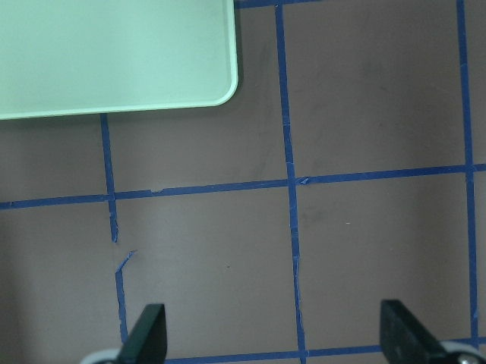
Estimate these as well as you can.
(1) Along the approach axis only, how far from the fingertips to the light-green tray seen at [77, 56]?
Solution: about 12.7 inches
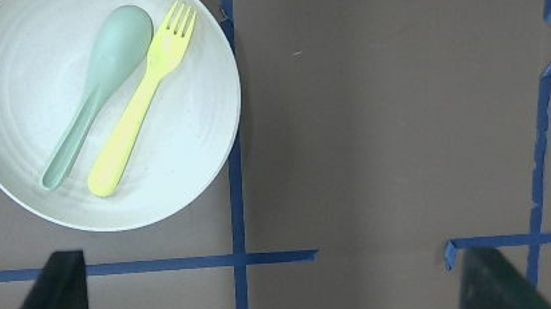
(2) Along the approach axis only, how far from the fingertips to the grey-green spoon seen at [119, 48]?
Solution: about 11.8 inches
